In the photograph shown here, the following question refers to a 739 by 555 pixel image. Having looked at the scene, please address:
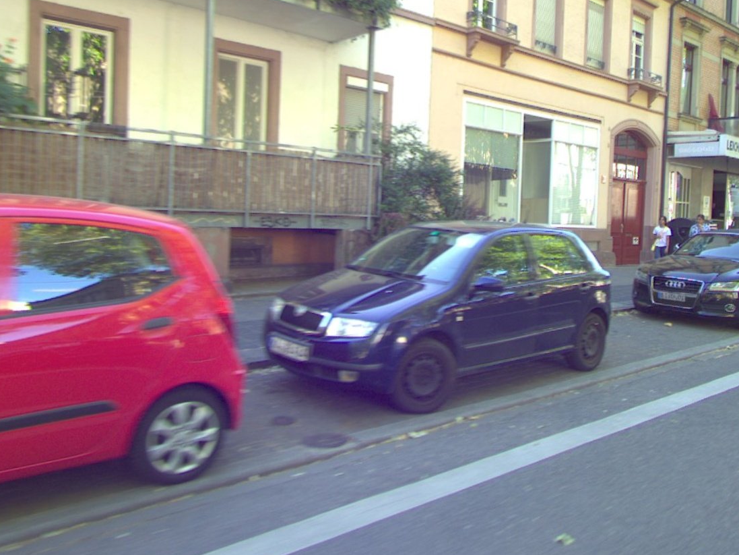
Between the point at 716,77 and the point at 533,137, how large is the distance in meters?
9.68

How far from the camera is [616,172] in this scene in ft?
63.1

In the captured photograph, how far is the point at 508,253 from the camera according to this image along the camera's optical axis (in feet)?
21.5

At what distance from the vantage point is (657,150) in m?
20.3

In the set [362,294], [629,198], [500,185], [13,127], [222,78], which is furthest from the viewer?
[629,198]

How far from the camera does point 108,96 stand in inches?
381

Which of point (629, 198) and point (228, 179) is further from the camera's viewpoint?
point (629, 198)

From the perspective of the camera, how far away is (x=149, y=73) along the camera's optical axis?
32.4 ft

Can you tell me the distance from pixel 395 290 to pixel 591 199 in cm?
1426

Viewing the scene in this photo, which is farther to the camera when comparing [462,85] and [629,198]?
[629,198]

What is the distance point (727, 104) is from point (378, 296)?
23.4 meters

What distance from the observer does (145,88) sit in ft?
32.3

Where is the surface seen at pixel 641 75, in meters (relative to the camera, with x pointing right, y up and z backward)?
(7.94, 5.67, -19.24)

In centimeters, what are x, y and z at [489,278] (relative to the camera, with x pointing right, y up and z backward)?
(117, 0, -655)

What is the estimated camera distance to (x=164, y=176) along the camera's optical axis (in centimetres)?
864

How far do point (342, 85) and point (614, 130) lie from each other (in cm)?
967

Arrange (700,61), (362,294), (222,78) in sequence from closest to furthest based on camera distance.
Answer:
1. (362,294)
2. (222,78)
3. (700,61)

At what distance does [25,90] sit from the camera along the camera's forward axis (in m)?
7.28

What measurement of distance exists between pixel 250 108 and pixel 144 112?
76.7 inches

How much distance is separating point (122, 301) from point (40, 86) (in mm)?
6689

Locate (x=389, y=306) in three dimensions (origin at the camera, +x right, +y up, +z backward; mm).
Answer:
(152, -206, -5159)

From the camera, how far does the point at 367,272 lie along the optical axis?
19.3ft

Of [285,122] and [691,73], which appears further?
[691,73]
